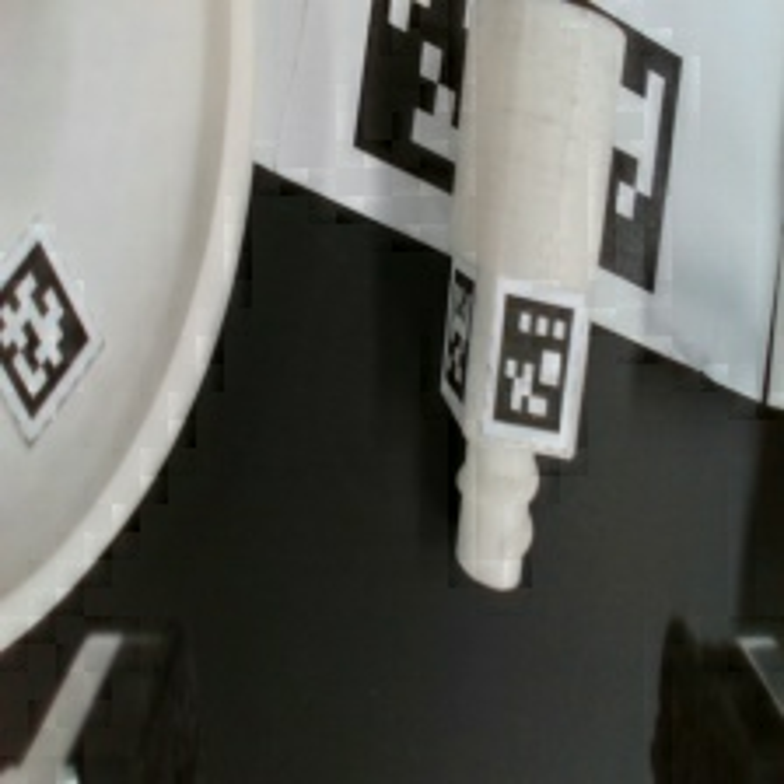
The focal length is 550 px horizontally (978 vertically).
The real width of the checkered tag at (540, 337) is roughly 2.5cm.
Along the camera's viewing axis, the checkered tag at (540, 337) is 15.0cm out.
